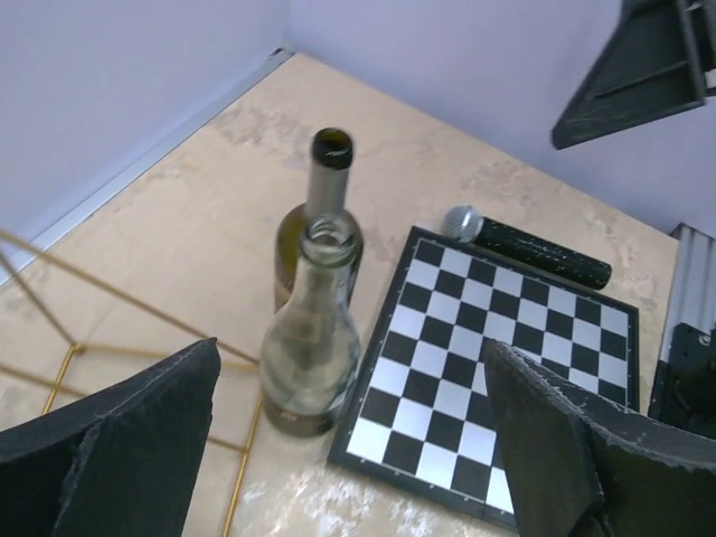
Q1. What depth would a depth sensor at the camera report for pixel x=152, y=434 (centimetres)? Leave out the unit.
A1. 10.5

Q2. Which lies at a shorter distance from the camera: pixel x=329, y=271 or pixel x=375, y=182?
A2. pixel x=329, y=271

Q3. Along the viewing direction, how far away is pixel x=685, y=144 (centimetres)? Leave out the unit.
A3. 65.1

